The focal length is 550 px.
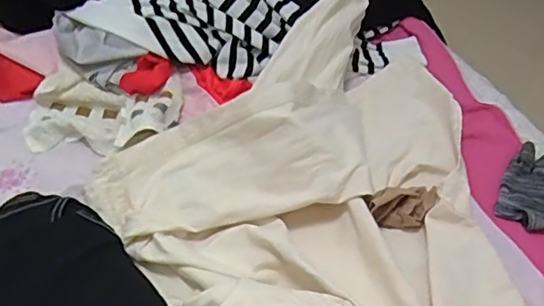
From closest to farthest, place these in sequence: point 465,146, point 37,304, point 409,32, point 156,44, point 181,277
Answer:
point 37,304 < point 181,277 < point 465,146 < point 156,44 < point 409,32

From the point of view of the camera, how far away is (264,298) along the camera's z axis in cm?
53.6

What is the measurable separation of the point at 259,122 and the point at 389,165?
215 millimetres

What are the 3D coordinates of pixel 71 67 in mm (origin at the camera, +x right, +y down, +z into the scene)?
(-277, -119, 864)

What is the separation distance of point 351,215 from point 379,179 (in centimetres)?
12.8

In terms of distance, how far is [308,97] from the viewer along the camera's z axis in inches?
28.65

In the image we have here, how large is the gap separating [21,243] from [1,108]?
323 mm

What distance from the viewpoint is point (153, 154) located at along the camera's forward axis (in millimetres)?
735

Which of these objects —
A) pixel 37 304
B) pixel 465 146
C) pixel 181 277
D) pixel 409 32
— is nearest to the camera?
pixel 37 304

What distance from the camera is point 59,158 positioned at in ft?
2.647

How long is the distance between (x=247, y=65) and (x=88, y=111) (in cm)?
24.2

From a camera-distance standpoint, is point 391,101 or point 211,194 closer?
point 211,194

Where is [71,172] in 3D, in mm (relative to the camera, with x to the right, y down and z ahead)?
(-256, 28, 785)

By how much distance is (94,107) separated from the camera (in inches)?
34.02

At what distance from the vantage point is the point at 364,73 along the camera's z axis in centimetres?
92.1

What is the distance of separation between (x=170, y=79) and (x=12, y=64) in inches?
8.83

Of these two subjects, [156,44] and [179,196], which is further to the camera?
[156,44]

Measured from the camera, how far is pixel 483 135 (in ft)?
2.615

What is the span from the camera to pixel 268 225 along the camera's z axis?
67.5 centimetres

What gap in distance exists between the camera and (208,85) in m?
0.872

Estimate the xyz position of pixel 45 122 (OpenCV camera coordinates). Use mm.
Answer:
(-297, -39, 819)

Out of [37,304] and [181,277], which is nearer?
[37,304]

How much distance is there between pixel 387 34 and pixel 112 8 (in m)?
0.447
